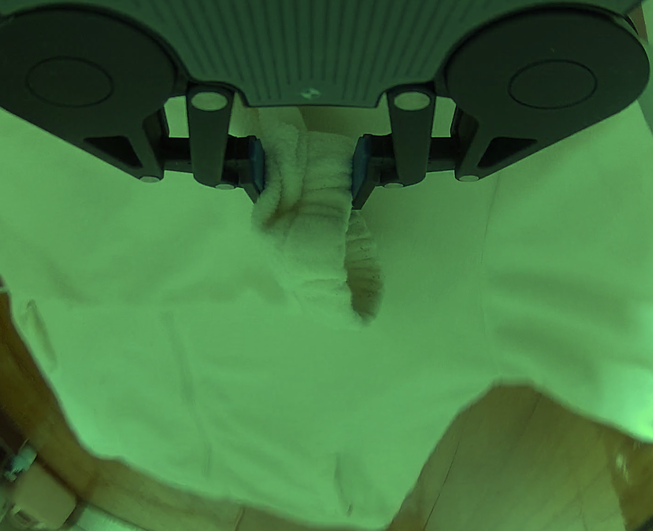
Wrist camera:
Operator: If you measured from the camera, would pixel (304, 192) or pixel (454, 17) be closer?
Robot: That's pixel (454, 17).
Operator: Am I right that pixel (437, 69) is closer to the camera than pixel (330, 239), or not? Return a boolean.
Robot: True
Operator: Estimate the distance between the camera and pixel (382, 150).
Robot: It's 9.9 centimeters away.
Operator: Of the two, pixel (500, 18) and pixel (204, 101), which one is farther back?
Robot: That would be pixel (204, 101).
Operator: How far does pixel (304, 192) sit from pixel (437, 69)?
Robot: Approximately 8.1 centimeters.
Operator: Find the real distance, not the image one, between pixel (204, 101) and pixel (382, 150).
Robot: roughly 5.6 centimeters
